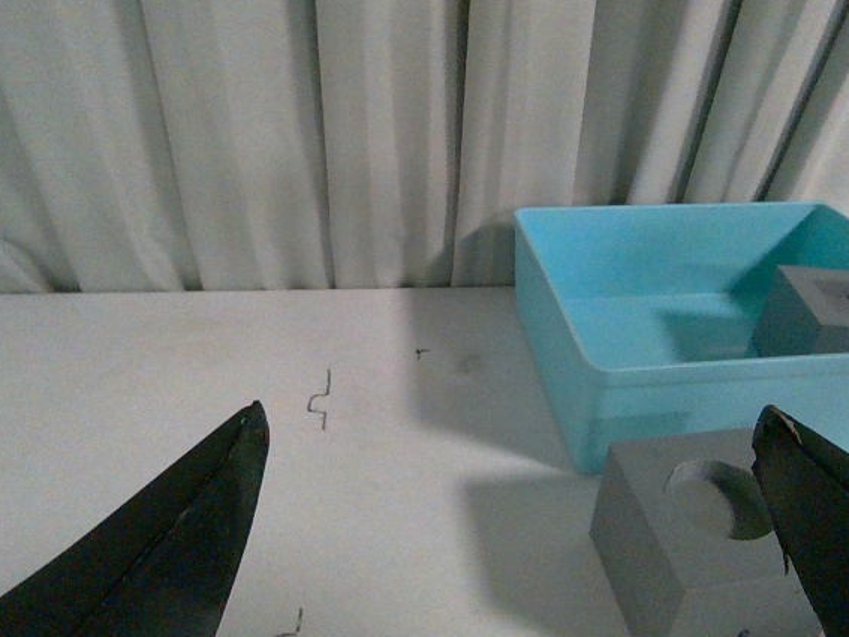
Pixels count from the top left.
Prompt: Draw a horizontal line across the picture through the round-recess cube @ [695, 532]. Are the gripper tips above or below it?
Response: Above

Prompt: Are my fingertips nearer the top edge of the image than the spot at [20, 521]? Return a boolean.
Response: True

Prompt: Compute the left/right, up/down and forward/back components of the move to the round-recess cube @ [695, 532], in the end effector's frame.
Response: Right by 0.111 meters / down by 0.174 meters / forward by 0.109 meters

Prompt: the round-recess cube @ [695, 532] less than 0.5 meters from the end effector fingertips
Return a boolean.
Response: True

